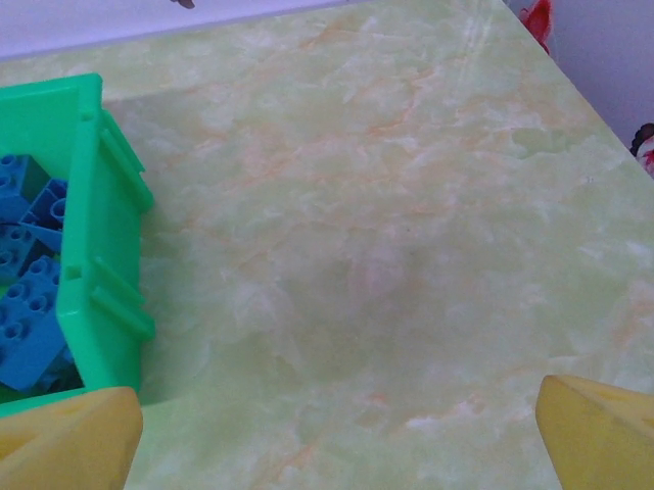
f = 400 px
The camera sees the surface at column 268, row 186 at a depth of 27.1 centimetres.
The depth of the surface at column 296, row 409 is 20.1 centimetres.
Out of the surface at column 122, row 18 and the surface at column 508, row 410, the one further from the camera is the surface at column 122, row 18.
Relative to the camera, the surface at column 55, row 197 sits at a depth of 21.9 centimetres.
